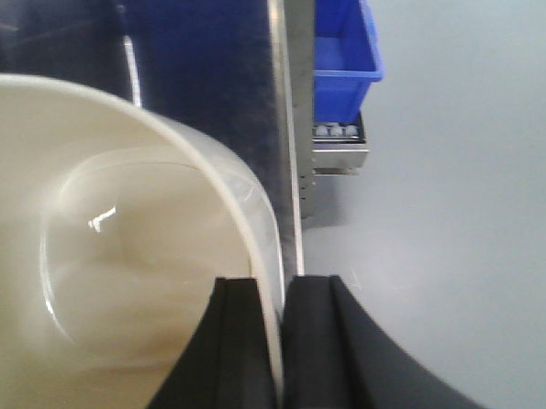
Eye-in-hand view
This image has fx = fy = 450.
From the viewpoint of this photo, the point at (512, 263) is 110.9 centimeters away.
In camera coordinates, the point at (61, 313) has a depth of 18.4 centimeters.
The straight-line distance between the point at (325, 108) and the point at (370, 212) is 31.2 centimeters.
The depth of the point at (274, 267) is 11.9 centimeters.
